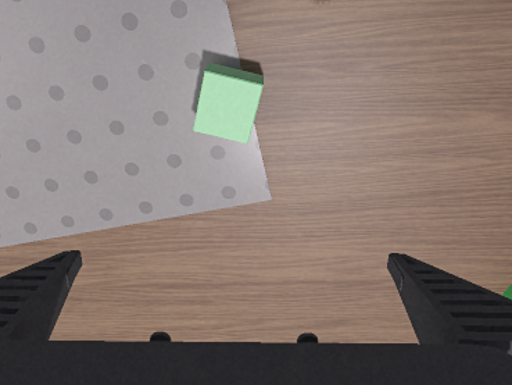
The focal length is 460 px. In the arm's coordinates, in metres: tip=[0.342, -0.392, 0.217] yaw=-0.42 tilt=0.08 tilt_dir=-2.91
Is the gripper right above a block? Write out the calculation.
Block: pixel (228, 103)
Going straight down, the gripper lands at: (251, 112)
Error right in the picture ≈ -0.017 m
Error up in the picture ≈ 0.006 m
Picture right, in the arm's axes = (cos(yaw), sin(yaw)) = (cos(-0.42), sin(-0.42)) = (0.913, -0.408)
Picture up, in the arm's axes = (-sin(yaw), cos(yaw)) = (0.408, 0.913)
Move = error right × picture right + error up × picture up = -0.017 × (0.913, -0.408) + 0.006 × (0.408, 0.913) = (-0.013, 0.012) m
Goal = tip + move = (0.342, -0.392) + (-0.013, 0.012) = (0.329, -0.380) m
Length of the move = √((-0.013)² + 0.012²) = 0.018 m
Lined up (within 0.02 m)? 0.018 < 0.02, so yes
